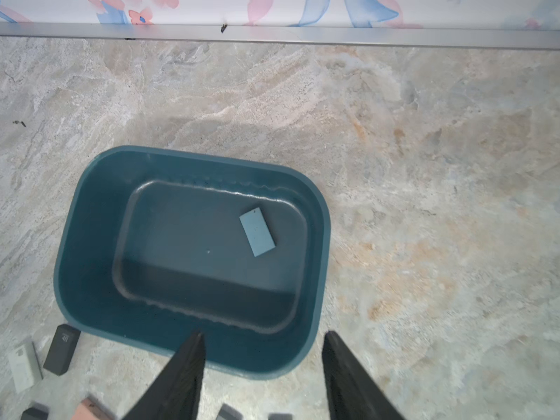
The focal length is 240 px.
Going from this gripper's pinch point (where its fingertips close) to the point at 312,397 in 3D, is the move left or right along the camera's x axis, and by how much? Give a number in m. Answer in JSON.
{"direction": "right", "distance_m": 0.037}

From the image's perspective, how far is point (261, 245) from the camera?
0.25 meters

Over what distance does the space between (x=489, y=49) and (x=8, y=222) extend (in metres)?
0.62

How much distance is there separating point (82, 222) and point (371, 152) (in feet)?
1.02

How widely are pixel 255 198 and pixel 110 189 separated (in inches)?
6.18

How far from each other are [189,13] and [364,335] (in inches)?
17.06

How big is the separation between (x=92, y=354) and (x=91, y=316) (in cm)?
8.8

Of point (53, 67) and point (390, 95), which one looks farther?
point (53, 67)

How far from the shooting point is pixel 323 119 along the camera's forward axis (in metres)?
0.28

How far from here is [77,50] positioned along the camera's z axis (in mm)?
320

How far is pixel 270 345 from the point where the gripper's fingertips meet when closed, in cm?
14.7

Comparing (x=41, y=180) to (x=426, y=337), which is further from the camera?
(x=41, y=180)

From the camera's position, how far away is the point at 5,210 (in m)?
0.29

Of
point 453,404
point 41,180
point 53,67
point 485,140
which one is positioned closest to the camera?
point 453,404

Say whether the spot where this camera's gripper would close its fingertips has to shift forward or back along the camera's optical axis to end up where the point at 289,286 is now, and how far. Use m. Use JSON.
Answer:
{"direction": "forward", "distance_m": 0.157}

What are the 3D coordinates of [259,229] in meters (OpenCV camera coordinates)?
(-0.024, 0.019, 0.253)

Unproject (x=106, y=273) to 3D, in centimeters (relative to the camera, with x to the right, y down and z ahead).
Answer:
(-19.5, 6.6, 25.3)

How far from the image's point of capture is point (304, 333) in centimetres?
19.9

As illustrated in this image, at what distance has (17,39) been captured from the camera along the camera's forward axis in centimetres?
33.1

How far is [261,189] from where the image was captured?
259mm

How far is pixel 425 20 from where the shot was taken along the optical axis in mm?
300

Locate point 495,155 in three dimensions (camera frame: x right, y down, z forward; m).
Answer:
(0.228, -0.054, 0.266)

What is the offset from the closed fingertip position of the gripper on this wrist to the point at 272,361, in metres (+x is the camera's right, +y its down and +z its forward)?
(-0.001, 0.067, 0.101)

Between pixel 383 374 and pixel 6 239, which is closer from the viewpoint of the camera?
pixel 383 374

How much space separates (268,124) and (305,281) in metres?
0.17

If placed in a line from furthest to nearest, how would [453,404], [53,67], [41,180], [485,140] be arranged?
[53,67] → [41,180] → [485,140] → [453,404]

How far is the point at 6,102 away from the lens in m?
0.32
